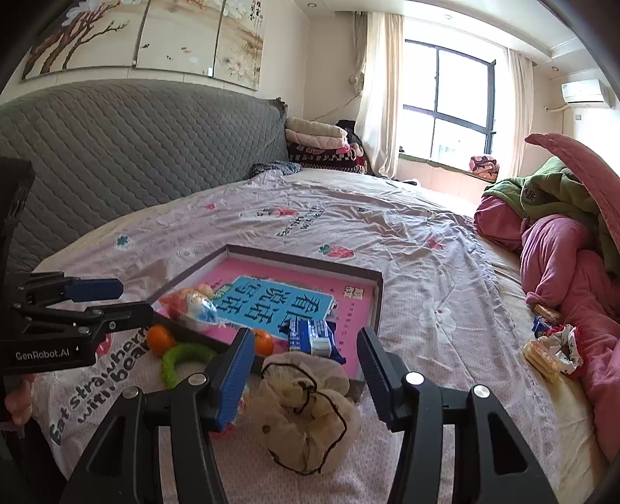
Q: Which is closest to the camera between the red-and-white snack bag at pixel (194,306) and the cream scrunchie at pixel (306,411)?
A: cream scrunchie
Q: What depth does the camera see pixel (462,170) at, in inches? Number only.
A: 86.8
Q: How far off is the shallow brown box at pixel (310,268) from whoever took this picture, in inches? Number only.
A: 16.6
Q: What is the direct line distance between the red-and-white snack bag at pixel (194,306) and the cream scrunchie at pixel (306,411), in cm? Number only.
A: 17.5
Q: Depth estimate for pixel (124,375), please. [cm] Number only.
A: 20.0
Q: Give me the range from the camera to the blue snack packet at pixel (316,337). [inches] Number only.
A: 9.9
